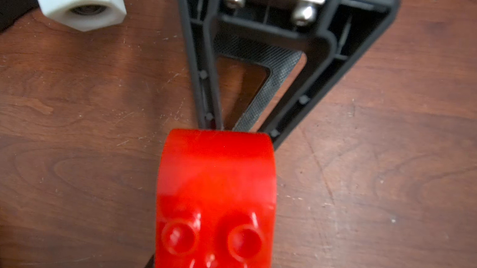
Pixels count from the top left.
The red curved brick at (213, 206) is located 43 mm from the end effector's fingertips.
